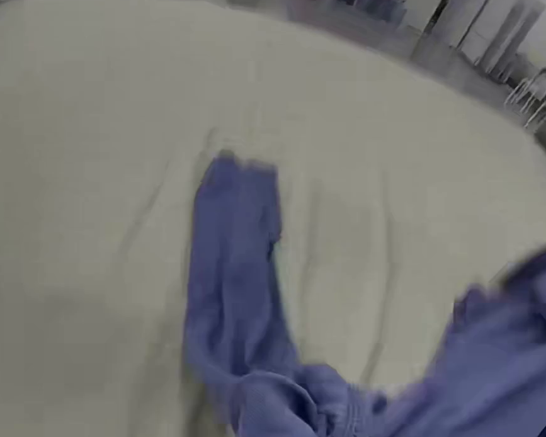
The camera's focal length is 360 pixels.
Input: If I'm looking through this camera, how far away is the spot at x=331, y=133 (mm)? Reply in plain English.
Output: The camera is 541 millimetres from the spot at x=331, y=133.
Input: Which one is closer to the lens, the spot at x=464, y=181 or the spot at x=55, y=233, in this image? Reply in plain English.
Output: That would be the spot at x=55, y=233.
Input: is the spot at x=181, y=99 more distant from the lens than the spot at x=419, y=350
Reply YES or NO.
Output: YES
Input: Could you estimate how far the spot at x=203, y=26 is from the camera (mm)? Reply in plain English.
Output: Its depth is about 787 millimetres.
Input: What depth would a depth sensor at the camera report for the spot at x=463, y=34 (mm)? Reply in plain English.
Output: 5898 millimetres or so.
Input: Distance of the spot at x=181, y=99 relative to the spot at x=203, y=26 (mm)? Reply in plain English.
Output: roughly 412 millimetres
